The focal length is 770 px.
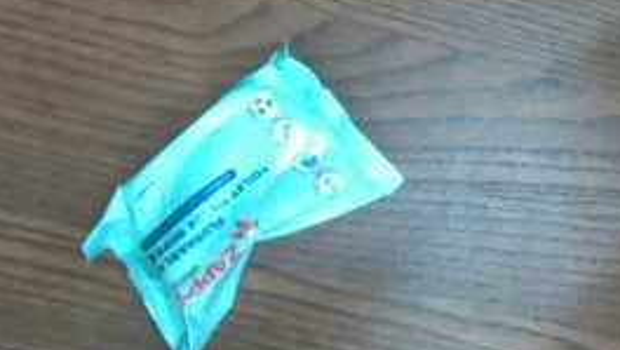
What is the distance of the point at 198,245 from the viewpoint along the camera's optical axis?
13.37 inches

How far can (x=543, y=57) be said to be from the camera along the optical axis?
36.5cm

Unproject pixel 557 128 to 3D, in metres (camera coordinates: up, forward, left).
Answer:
(0.023, 0.362, -0.122)

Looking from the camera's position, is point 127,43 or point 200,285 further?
point 127,43

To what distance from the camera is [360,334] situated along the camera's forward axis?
0.356 m

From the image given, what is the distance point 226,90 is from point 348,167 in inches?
2.83

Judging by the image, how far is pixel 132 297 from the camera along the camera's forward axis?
359 millimetres

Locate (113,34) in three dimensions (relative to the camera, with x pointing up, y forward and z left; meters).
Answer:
(0.065, 0.369, 0.087)

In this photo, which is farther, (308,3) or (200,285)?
(308,3)

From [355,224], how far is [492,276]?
0.070 m

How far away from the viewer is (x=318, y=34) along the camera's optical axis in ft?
1.207

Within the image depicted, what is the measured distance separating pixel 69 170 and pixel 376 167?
13.8cm

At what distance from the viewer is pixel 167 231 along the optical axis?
34.2cm

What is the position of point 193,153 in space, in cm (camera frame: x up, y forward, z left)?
(0.9, 34.0, 4.8)

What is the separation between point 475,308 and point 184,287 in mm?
133

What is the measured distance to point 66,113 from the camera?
0.366 m

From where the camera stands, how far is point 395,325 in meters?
0.357

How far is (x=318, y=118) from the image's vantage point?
33.8 centimetres

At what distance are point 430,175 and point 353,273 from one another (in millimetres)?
59

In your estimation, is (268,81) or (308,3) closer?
(268,81)

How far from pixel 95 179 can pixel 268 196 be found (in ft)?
0.269
